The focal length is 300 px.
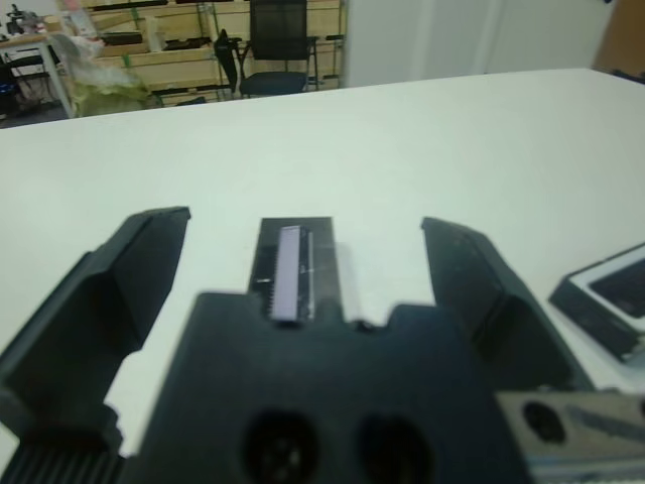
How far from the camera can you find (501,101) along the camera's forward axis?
19.91 inches

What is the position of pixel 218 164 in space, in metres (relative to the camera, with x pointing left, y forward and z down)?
(0.100, 0.345, -0.092)

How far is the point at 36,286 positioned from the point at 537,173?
0.446m

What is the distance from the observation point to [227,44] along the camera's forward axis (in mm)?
1980

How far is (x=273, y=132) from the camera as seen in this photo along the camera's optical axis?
1.386 feet

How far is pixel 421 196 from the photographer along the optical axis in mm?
278

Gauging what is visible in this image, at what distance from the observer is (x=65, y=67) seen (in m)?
1.780

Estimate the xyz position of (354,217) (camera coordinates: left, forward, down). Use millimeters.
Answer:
(-42, 254, -23)

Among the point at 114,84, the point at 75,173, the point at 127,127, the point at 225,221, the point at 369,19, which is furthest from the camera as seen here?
the point at 369,19

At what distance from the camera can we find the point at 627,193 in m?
0.271

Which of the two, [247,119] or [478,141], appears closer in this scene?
[478,141]

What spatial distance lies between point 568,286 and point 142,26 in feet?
9.760

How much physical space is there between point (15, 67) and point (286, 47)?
249.0 centimetres

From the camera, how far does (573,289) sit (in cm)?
16.2

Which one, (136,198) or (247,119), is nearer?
(136,198)

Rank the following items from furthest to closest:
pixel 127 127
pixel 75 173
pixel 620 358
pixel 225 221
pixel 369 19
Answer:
pixel 369 19
pixel 127 127
pixel 75 173
pixel 225 221
pixel 620 358

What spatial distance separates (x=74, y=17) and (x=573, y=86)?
9.303 ft

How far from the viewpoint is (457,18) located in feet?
7.518

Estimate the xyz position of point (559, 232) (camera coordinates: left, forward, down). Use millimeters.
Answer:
(-198, 229, -9)

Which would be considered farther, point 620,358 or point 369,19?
point 369,19

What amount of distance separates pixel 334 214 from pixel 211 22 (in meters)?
2.625

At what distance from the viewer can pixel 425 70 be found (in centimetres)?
249.5

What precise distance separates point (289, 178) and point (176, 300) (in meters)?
0.175
